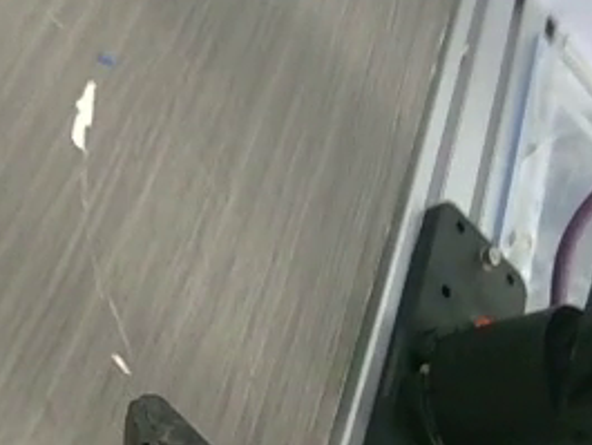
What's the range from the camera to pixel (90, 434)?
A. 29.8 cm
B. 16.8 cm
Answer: A.
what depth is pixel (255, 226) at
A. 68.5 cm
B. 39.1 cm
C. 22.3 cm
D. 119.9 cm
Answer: B.
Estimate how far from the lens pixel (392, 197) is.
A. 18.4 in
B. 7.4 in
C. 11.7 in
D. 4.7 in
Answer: A.
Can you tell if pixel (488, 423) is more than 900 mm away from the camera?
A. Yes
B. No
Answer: B.
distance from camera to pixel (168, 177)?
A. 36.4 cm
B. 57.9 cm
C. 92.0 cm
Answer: A.
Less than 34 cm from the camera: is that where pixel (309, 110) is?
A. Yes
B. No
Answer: B.
